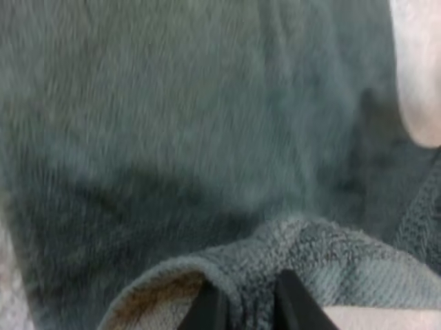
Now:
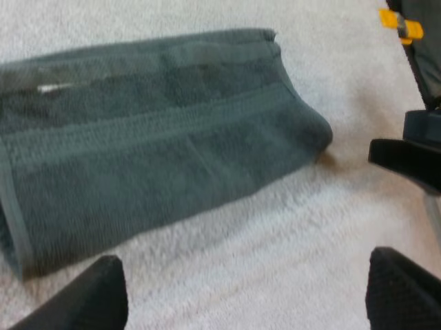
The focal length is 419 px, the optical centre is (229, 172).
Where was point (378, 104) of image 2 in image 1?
out of view
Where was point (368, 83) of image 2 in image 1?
out of view
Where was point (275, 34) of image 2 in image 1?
out of view
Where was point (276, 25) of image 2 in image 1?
out of view
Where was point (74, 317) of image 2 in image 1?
on the gripper
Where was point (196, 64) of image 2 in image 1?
out of view
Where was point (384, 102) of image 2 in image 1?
out of view
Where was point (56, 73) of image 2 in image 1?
out of view
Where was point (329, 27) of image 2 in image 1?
out of view
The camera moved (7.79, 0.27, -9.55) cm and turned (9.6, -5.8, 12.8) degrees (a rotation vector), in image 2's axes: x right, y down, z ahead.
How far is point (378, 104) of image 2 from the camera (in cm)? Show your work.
In image 1: out of view, so can't triangulate
Depth by eye ≈ 53.9 cm
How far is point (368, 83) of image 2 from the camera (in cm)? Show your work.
In image 1: out of view, so can't triangulate
Depth by eye ≈ 53.7 cm
